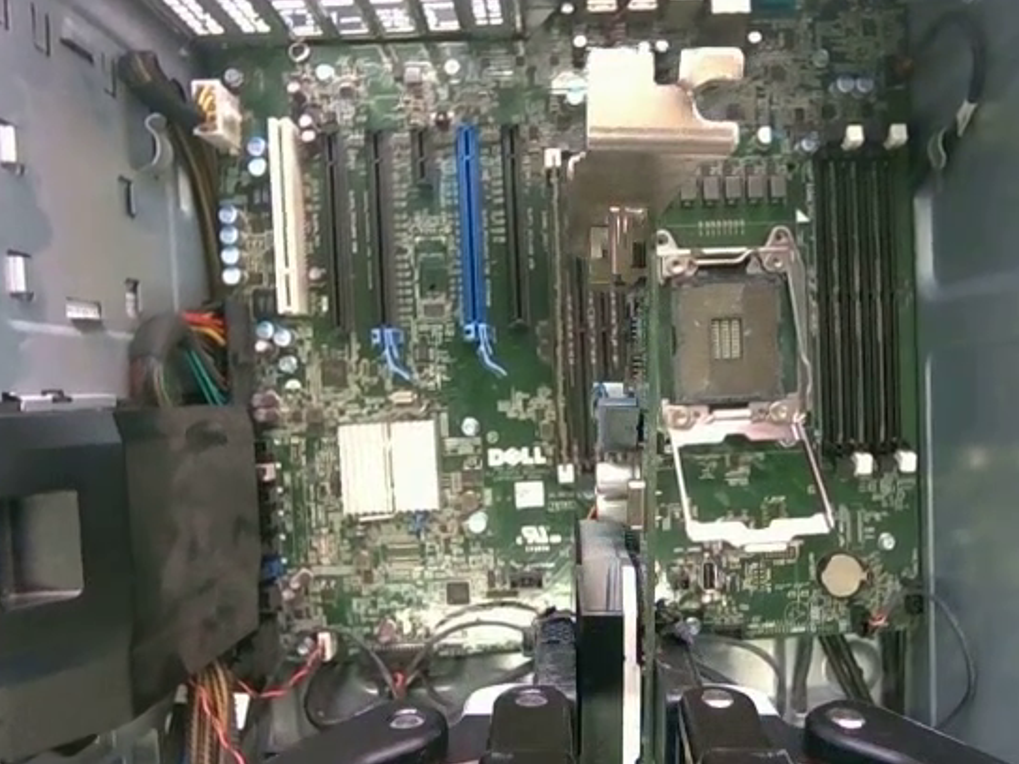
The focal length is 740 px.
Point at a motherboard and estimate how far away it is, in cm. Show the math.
Pixel: (460, 398)
Endpoints: (256, 325), (912, 306)
Size in pixels = √((912 − 256)² + (325 − 306)²) = 656 px
Physical size ≈ 30.2 cm
Distance from the camera = focal length × physical size / size in pixels = 740 × 30.2 / 656 = 34.1 cm
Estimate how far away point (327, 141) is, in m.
0.33
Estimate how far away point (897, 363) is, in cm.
34.4
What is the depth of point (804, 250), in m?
0.34
